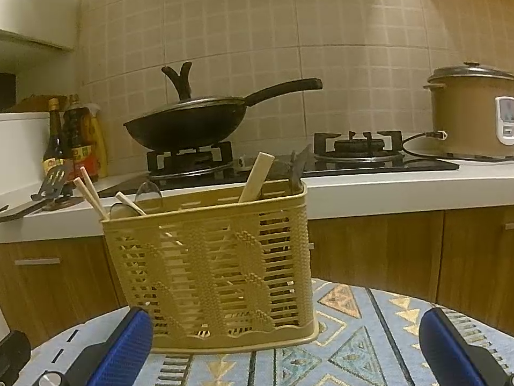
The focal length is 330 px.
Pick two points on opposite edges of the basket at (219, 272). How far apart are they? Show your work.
Physical size: about 16.3 cm
Edge pixels: (202, 190), (221, 352)
Apparent size = sqrt((221 - 202)^2 + (352 - 190)^2) = 163 px
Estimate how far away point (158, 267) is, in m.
0.275
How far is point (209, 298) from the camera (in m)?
0.285
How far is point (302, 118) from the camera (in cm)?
102.6
